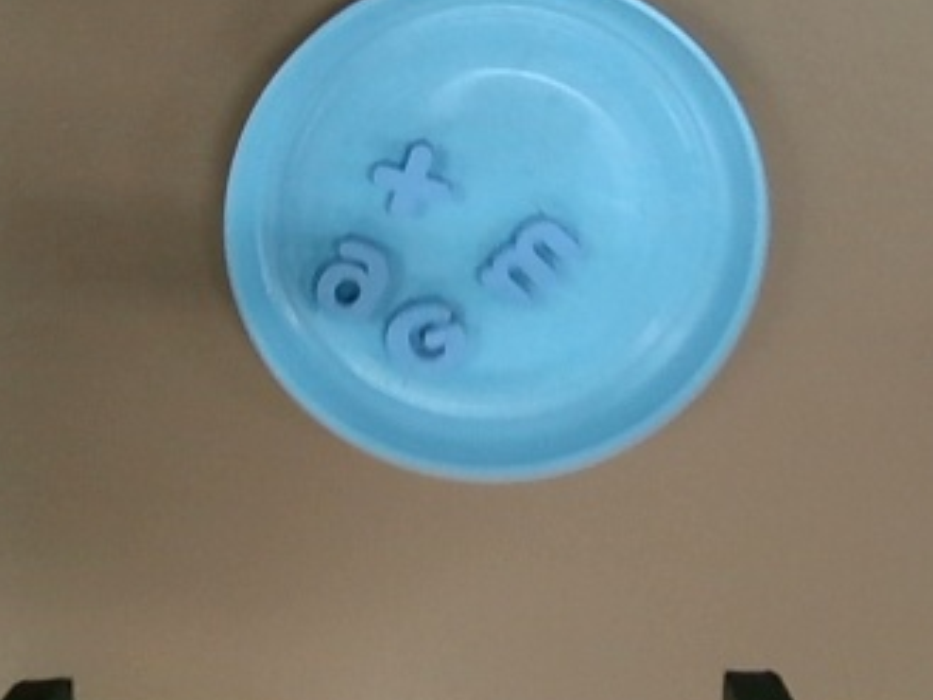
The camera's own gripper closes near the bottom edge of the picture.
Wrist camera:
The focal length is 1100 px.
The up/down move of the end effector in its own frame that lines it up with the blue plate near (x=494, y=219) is 6 centimetres up.
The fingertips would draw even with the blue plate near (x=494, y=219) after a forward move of 26 centimetres.
